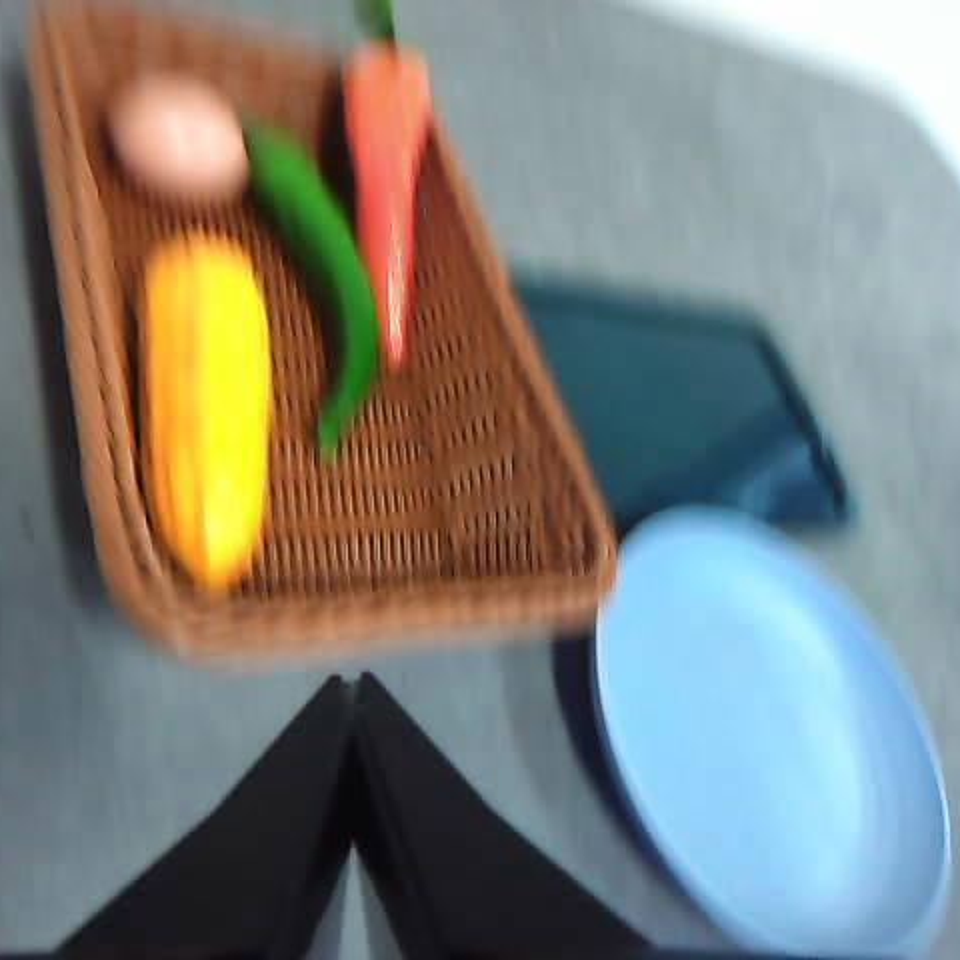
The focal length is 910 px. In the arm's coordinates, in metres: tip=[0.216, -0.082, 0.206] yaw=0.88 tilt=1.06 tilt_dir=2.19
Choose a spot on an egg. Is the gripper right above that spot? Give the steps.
Egg: pixel (181, 137)
Spot straight below the gripper: (88, 945)
Offset right in the image ≈ -0.023 m (measured in the arm's xy plane; from this camera angle, the point appears right of the landing spot)
Offset up in the image ≈ 0.293 m
Image right, in the arm's axes = (cos(yaw), sin(yaw)) = (cos(0.88), sin(0.88)) = (0.637, 0.771)
Image up, in the arm's axes = (-sin(yaw), cos(yaw)) = (-0.771, 0.637)
Move = offset right · image right + offset up · image up = -0.023 · (0.637, 0.771) + 0.293 · (-0.771, 0.637) = (-0.241, 0.169) m
Goal = tip + move = (0.216, -0.082) + (-0.241, 0.169) = (-0.025, 0.087) m
Length of the move = √((-0.241)² + 0.169²) = 0.294 m
Lined up (within 0.02 m)? 0.294 ≥ 0.02, so no
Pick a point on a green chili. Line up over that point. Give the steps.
Green chili: pixel (321, 281)
Spot straight below the gripper: (88, 945)
Offset right in the image ≈ 0.049 m
Offset up in the image ≈ 0.257 m
Image right, in the arm's axes = (cos(yaw), sin(yaw)) = (cos(0.88), sin(0.88)) = (0.637, 0.771)
Image up, in the arm's axes = (-sin(yaw), cos(yaw)) = (-0.771, 0.637)
Move = offset right · image right + offset up · image up = 0.049 · (0.637, 0.771) + 0.257 · (-0.771, 0.637) = (-0.167, 0.201) m
Goal = tip + move = (0.216, -0.082) + (-0.167, 0.201) = (0.049, 0.119) m
Length of the move = √((-0.167)² + 0.201²) = 0.261 m
Lined up already (within 0.02 m)? 0.261 ≥ 0.02, so no
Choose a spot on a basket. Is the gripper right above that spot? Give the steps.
Basket: pixel (479, 571)
Spot straight below the gripper: (88, 945)
Offset right in the image ≈ 0.126 m
Offset up in the image ≈ 0.138 m
Image right, in the arm's axes = (cos(yaw), sin(yaw)) = (cos(0.88), sin(0.88)) = (0.637, 0.771)
Image up, in the arm's axes = (-sin(yaw), cos(yaw)) = (-0.771, 0.637)
Move = offset right · image right + offset up · image up = 0.126 · (0.637, 0.771) + 0.138 · (-0.771, 0.637) = (-0.026, 0.185) m
Goal = tip + move = (0.216, -0.082) + (-0.026, 0.185) = (0.190, 0.103) m
Length of the move = √((-0.026)² + 0.185²) = 0.187 m
Lined up (within 0.02 m)? 0.187 ≥ 0.02, so no
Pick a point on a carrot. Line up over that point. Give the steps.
Carrot: pixel (389, 169)
Spot straight below the gripper: (88, 945)
Offset right in the image ≈ 0.068 m
Offset up in the image ≈ 0.308 m
Image right, in the arm's axes = (cos(yaw), sin(yaw)) = (cos(0.88), sin(0.88)) = (0.637, 0.771)
Image up, in the arm's axes = (-sin(yaw), cos(yaw)) = (-0.771, 0.637)
Move = offset right · image right + offset up · image up = 0.068 · (0.637, 0.771) + 0.308 · (-0.771, 0.637) = (-0.194, 0.249) m
Goal = tip + move = (0.216, -0.082) + (-0.194, 0.249) = (0.022, 0.167) m
Length of the move = √((-0.194)² + 0.249²) = 0.316 m
Lined up already (within 0.02 m)? 0.316 ≥ 0.02, so no
